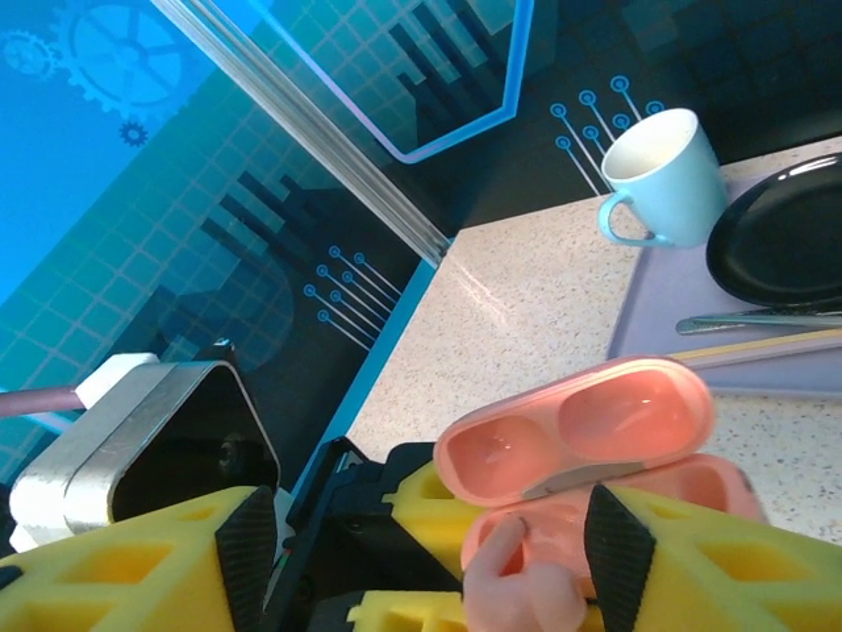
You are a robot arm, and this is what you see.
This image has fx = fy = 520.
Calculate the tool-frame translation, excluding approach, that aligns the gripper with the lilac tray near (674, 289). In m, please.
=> It's 0.223m right and 0.105m down.
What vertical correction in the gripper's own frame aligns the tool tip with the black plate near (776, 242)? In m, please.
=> It's 0.051m down in the gripper's frame.
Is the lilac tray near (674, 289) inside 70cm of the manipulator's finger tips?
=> Yes.
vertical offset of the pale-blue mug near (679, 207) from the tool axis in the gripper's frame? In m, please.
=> Go 0.034m down.
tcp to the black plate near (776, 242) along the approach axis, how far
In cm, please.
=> Approximately 32.2cm.
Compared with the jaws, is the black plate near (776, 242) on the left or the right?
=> Right, as far as I can tell.
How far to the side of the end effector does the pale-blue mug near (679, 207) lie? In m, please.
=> About 0.216m right.
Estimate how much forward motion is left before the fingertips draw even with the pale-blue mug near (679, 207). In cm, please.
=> About 36.8cm, forward only.
